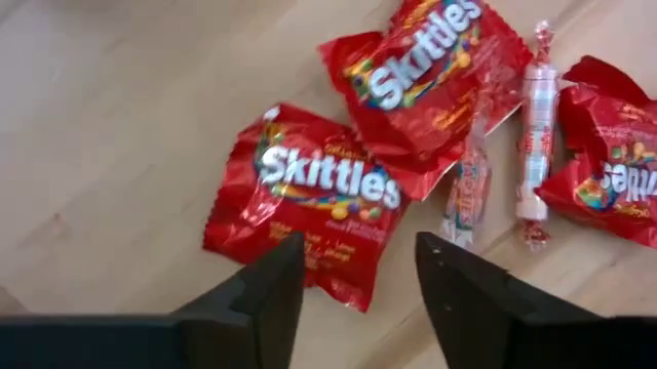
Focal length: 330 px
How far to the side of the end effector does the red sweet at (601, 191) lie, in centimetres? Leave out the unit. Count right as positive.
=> +9.4
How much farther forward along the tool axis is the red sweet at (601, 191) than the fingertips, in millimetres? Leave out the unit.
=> 23
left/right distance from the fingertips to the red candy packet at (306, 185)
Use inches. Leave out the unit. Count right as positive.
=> -0.8
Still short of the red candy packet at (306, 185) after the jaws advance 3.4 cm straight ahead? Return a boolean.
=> False
